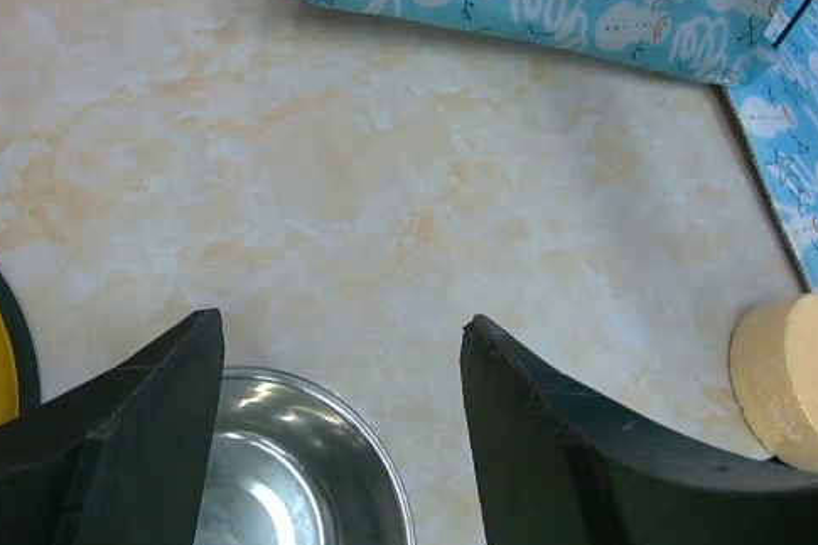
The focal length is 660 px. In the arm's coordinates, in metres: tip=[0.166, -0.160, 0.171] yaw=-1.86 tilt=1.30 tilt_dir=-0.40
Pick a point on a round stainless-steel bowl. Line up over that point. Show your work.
Round stainless-steel bowl: pixel (304, 542)
Going straight down, the gripper lands at: (206, 426)
Gap right in the image ≈ 0.046 m
Gap up in the image ≈ -0.047 m
Image right, in the arm's axes = (cos(yaw), sin(yaw)) = (cos(-1.86), sin(-1.86)) = (-0.285, -0.958)
Image up, in the arm's axes = (-sin(yaw), cos(yaw)) = (0.958, -0.285)
Move = gap right · image right + gap up · image up = 0.046 · (-0.285, -0.958) + (-0.047) · (0.958, -0.285) = (-0.058, -0.031) m
Goal = tip + move = (0.166, -0.160) + (-0.058, -0.031) = (0.108, -0.191) m
Distance to move = √((-0.058)² + (-0.031)²) = 0.066 m
Already lined up (within 0.02 m)? 0.066 ≥ 0.02, so no
